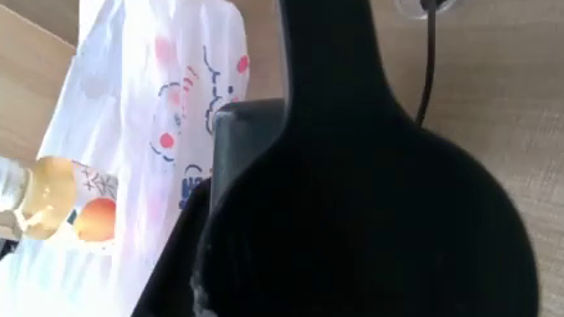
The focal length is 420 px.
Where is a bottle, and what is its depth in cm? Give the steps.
Pixel: (58, 194)
Endpoints: (37, 237), (54, 157)
Span in pixels = √((54 − 37)² + (237 − 157)²) = 82 px
True span ≈ 6.6 cm
Distance from the camera = focal length × true span / span in pixels = 420 × 6.6 / 82 = 33.8 cm
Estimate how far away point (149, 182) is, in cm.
32.5
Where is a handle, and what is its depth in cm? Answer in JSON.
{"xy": [323, 64], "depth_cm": 5.7}
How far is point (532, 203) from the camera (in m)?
0.243
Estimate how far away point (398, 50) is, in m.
0.331
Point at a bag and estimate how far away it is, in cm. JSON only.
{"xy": [161, 68], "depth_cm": 33.7}
